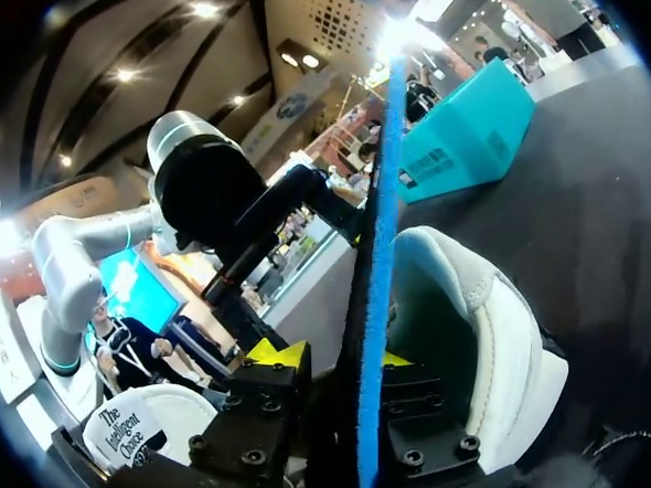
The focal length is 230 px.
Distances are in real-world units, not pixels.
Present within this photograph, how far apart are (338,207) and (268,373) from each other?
12.1 centimetres

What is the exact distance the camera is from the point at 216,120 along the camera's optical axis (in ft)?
17.225

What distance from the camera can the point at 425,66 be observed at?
186.2 centimetres

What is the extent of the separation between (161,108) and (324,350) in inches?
237.46

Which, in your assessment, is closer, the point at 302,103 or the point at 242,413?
the point at 242,413

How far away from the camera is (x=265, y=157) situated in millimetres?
6450

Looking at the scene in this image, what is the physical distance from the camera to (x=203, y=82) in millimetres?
3980

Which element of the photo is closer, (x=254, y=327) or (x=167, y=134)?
(x=254, y=327)

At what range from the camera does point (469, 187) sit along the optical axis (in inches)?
13.79

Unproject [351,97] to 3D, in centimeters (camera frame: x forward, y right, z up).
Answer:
(545.9, 66.7, 403.9)

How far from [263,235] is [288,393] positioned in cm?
12.6

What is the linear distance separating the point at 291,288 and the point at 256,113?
639.8cm

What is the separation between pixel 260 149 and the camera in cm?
626.3

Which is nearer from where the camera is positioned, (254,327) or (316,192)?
(254,327)

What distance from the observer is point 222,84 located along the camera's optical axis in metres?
4.446

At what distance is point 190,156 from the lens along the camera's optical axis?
11.3 centimetres

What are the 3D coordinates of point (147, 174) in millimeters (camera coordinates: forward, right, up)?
(4083, -4174, 1676)
